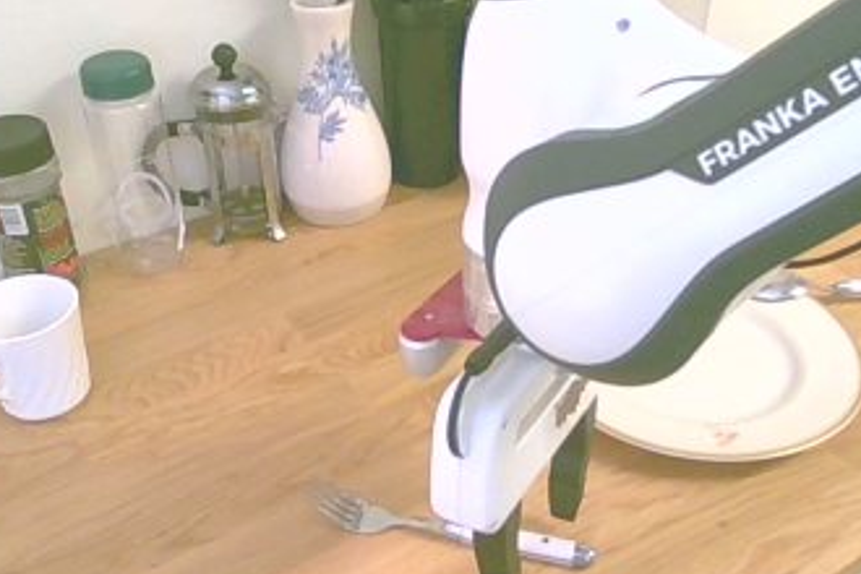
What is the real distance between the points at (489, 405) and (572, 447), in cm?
16.8
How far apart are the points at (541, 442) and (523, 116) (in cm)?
17.8
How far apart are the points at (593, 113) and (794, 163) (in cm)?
14.7
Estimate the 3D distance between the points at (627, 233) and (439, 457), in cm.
18.9
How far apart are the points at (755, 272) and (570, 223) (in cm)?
6.4
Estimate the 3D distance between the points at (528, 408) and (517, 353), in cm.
2.8
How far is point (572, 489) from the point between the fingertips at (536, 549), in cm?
4.5
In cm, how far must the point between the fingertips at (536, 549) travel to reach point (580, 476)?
5.3
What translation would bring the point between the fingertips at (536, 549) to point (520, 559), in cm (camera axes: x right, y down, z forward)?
-1.5, -0.6, -5.6
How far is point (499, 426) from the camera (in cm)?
48.3
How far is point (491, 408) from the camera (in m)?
0.481
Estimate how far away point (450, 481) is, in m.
0.499
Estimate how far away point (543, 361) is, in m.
0.515
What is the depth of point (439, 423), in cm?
49.2
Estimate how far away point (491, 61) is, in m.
0.450
